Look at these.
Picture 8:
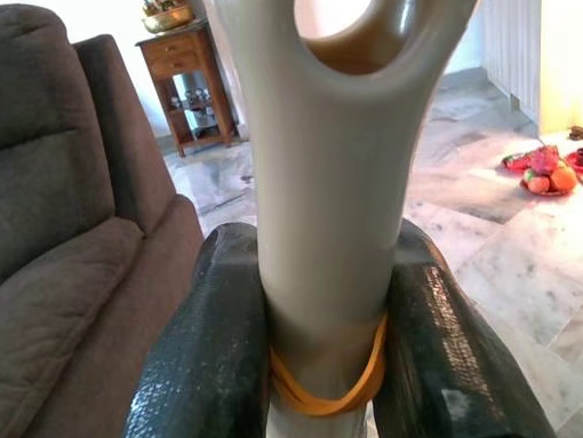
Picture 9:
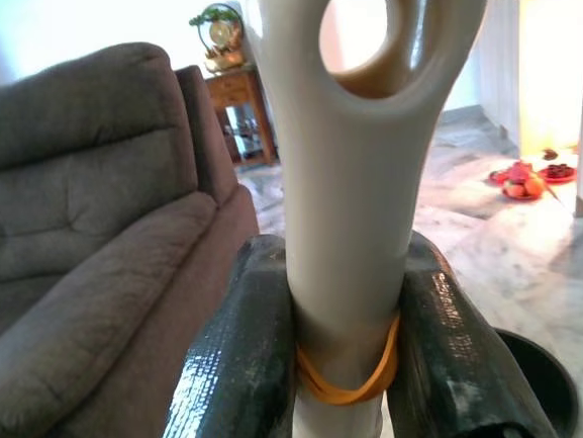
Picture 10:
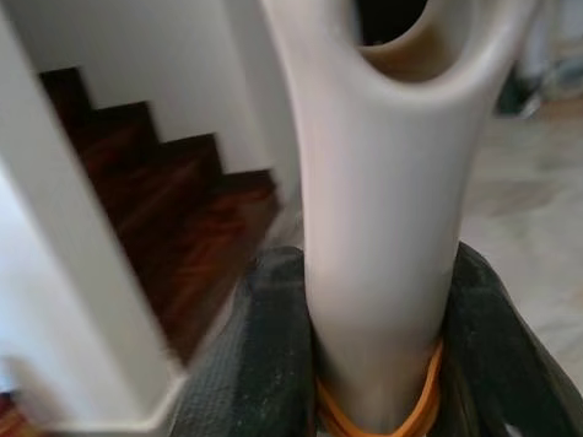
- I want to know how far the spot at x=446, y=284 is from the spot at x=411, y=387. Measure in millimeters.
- Roughly 16 mm.
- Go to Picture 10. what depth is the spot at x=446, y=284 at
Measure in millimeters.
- Close to 65 mm.
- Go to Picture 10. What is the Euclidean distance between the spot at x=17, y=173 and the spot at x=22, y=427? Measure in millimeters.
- I'd say 529 mm.
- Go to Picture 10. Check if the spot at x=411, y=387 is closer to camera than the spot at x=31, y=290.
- Yep
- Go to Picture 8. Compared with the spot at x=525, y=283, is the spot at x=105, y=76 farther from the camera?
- Nope
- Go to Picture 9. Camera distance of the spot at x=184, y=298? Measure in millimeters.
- The depth is 885 mm.
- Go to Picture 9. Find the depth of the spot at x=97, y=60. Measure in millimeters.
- Its depth is about 990 mm.
